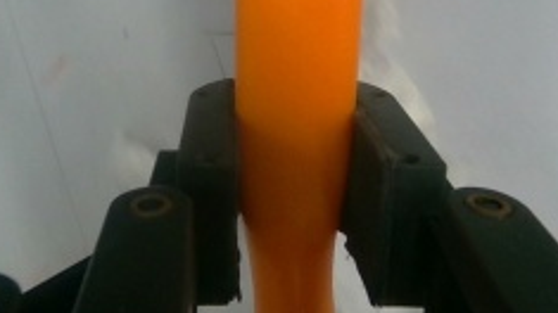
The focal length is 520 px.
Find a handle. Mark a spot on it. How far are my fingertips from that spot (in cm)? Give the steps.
Where the fingertips would meet: at (282, 124), depth: about 11.2 cm
Handle: at (300, 24), depth: about 8.4 cm
Forward = object depth - fingertip depth = 8.4 - 11.2 = -2.8 cm
Right of the fingertips: about 0.1 cm
Down from the fingertips: about -1.8 cm
Distance = sqrt(forward^2 + right^2 + down^2) = sqrt((-2.8)^2 + 0.1^2 + (-1.8)^2) = 3.3 cm
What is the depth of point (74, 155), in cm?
20.3
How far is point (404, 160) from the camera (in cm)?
7.7
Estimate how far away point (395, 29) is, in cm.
20.1
